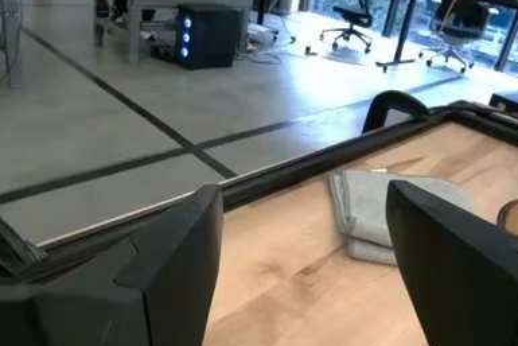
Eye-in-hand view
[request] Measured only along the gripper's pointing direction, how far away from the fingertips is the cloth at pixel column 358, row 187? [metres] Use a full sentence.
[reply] Counting only the direction the gripper points, the cloth at pixel column 358, row 187 is ahead of the jaw tips by 0.324 metres.
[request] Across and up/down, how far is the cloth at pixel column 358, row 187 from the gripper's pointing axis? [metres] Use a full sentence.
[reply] The sideways and vertical offset from the gripper's axis to the cloth at pixel column 358, row 187 is 0.092 metres right and 0.169 metres down.
